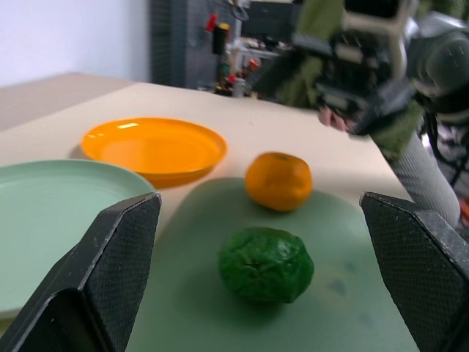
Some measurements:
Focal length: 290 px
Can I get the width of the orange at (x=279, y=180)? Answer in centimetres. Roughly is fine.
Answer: 7
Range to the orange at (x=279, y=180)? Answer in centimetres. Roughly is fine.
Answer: 29
